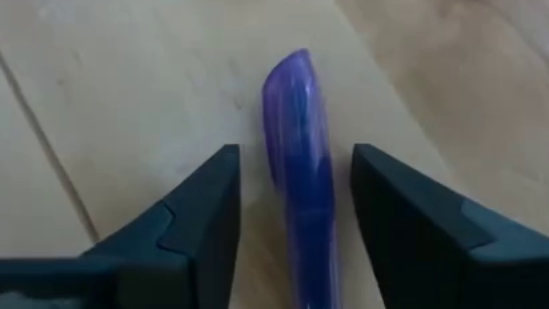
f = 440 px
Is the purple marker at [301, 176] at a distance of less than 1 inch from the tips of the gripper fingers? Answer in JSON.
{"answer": true}

